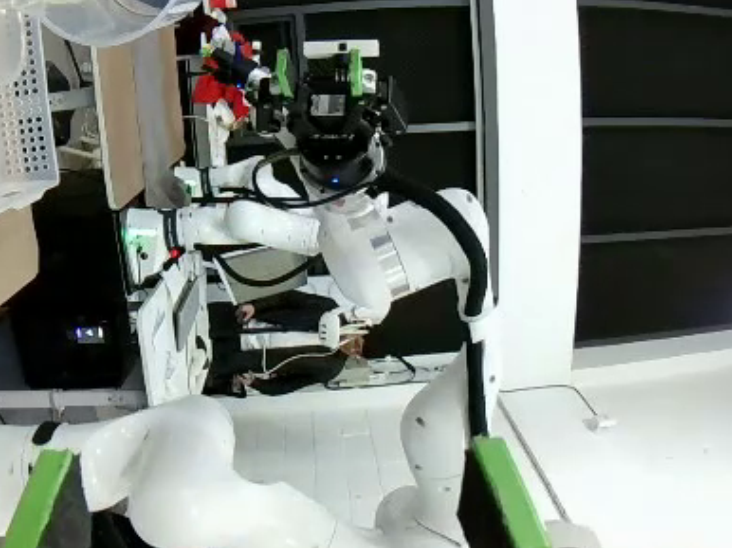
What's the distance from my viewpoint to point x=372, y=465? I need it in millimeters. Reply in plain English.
Along the camera's viewing axis, point x=372, y=465 is 3917 millimeters out.

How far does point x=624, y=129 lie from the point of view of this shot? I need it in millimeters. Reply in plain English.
In camera coordinates, point x=624, y=129 has a depth of 4540 millimeters.

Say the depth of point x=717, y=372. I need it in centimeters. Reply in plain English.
Point x=717, y=372 is at a depth of 448.1 centimeters.

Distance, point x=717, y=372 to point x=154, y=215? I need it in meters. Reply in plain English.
Between point x=717, y=372 and point x=154, y=215, the distance is 4.182 meters.

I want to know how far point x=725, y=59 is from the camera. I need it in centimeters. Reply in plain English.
Seen from the camera, point x=725, y=59 lies at a depth of 447.5 centimeters.

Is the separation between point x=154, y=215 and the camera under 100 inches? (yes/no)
yes

